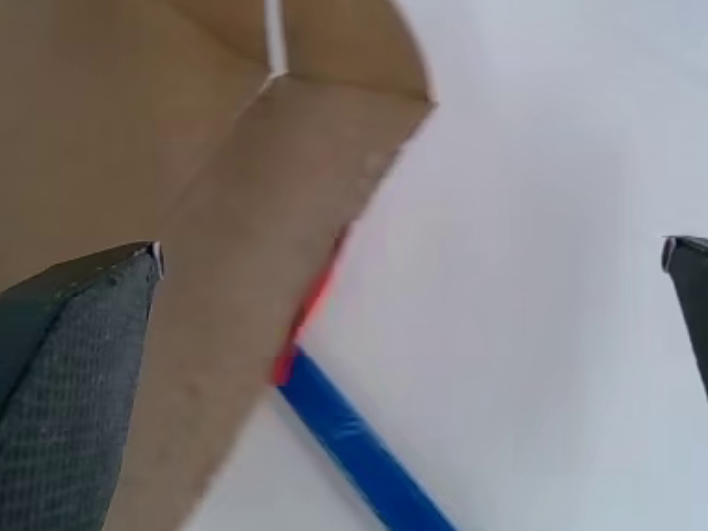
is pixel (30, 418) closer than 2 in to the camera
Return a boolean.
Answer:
false
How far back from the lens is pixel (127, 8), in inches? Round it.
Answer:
9
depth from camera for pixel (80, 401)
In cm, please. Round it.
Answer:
8
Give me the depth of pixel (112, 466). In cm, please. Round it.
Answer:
9
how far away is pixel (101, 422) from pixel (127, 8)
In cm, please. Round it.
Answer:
19
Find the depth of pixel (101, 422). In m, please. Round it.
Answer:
0.08
